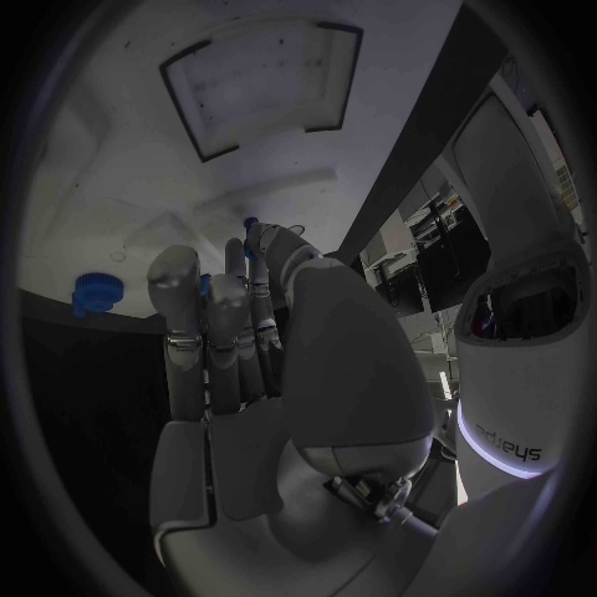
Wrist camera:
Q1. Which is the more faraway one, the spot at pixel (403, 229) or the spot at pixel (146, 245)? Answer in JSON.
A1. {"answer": "spot at pixel (403, 229)"}

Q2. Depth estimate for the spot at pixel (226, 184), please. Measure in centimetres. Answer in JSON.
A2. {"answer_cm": 9.5}

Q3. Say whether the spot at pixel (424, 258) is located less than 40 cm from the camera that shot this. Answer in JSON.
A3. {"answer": false}

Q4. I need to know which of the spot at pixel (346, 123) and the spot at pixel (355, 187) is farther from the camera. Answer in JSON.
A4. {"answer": "spot at pixel (355, 187)"}

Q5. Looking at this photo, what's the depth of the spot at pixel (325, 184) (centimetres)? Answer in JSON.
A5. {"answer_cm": 11.5}

